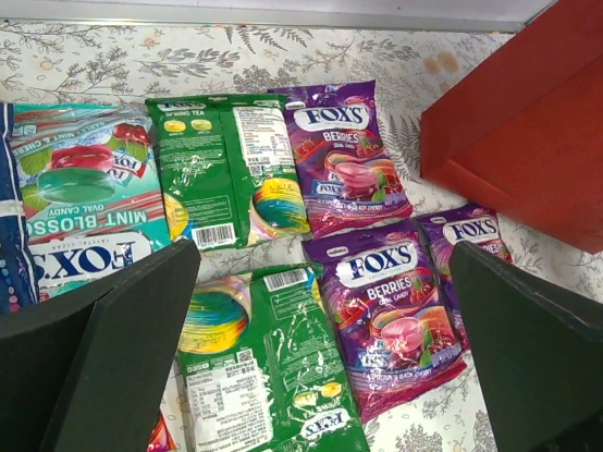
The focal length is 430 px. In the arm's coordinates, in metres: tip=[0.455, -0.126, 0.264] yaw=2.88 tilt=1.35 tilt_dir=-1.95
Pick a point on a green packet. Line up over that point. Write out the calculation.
Green packet: at (261, 365)
Where the gripper would land: (196, 329)
Error right in the picture: about 0.052 m
Error up in the picture: about -0.025 m
Picture right, in the arm's axes = (cos(yaw), sin(yaw)) = (cos(2.88), sin(2.88)) = (-0.966, 0.259)
Picture up, in the arm's axes = (-sin(yaw), cos(yaw)) = (-0.259, -0.966)
Move = error right * picture right + error up * picture up = 0.052 * (-0.966, 0.259) + (-0.025) * (-0.259, -0.966) = (-0.044, 0.038) m
Goal = tip + move = (0.455, -0.126) + (-0.044, 0.038) = (0.411, -0.088) m
Length of the move = sqrt((-0.044)^2 + 0.038^2) = 0.058 m
Already lined up (within 0.02 m)? 0.058 >= 0.02, so no
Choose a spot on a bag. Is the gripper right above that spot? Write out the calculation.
Bag: at (556, 136)
Where the gripper would land: (196, 329)
Error right in the picture: about 0.286 m
Error up in the picture: about 0.179 m
Picture right, in the arm's axes = (cos(yaw), sin(yaw)) = (cos(2.88), sin(2.88)) = (-0.966, 0.259)
Picture up, in the arm's axes = (-sin(yaw), cos(yaw)) = (-0.259, -0.966)
Move = error right * picture right + error up * picture up = 0.286 * (-0.966, 0.259) + 0.179 * (-0.259, -0.966) = (-0.323, -0.099) m
Goal = tip + move = (0.455, -0.126) + (-0.323, -0.099) = (0.132, -0.225) m
Length of the move = sqrt((-0.323)^2 + (-0.099)^2) = 0.338 m
Lined up (within 0.02 m)? 0.338 >= 0.02, so no
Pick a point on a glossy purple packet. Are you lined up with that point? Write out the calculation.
Glossy purple packet: at (472, 222)
Where the gripper would land: (196, 329)
Error right in the picture: about 0.307 m
Error up in the picture: about 0.144 m
Picture right, in the arm's axes = (cos(yaw), sin(yaw)) = (cos(2.88), sin(2.88)) = (-0.966, 0.259)
Picture up, in the arm's axes = (-sin(yaw), cos(yaw)) = (-0.259, -0.966)
Move = error right * picture right + error up * picture up = 0.307 * (-0.966, 0.259) + 0.144 * (-0.259, -0.966) = (-0.334, -0.060) m
Goal = tip + move = (0.455, -0.126) + (-0.334, -0.060) = (0.121, -0.186) m
Length of the move = sqrt((-0.334)^2 + (-0.060)^2) = 0.339 m
Lined up (within 0.02 m)? 0.339 >= 0.02, so no
